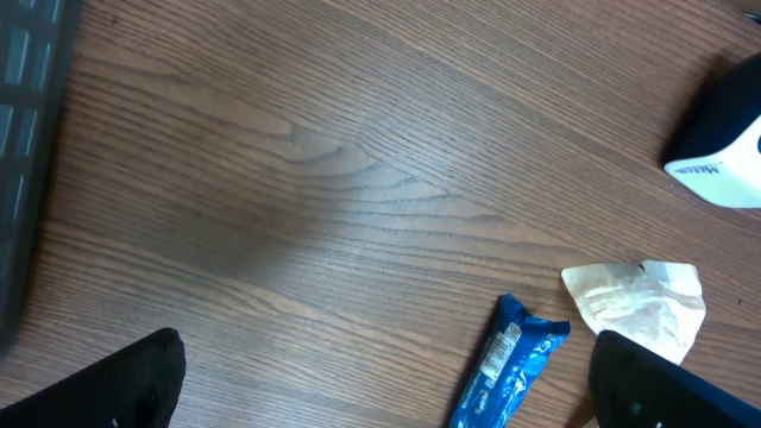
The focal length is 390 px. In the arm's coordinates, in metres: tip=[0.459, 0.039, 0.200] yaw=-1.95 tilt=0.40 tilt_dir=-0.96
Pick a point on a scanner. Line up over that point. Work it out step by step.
Scanner: pixel (725, 142)
Where the gripper would land: (320, 225)
Gap right in the image ≈ 0.310 m
Gap up in the image ≈ 0.067 m
Image right, in the arm's axes = (cos(yaw), sin(yaw)) = (cos(-1.95), sin(-1.95)) = (-0.370, -0.929)
Image up, in the arm's axes = (-sin(yaw), cos(yaw)) = (0.929, -0.370)
Move = gap right * image right + gap up * image up = 0.310 * (-0.370, -0.929) + 0.067 * (0.929, -0.370) = (-0.052, -0.313) m
New position = tip + move = (0.459, 0.039) + (-0.052, -0.313) = (0.407, -0.274) m
Length of the move = sqrt((-0.052)^2 + (-0.313)^2) = 0.317 m
Already lined up (within 0.02 m)? 0.317 >= 0.02, so no
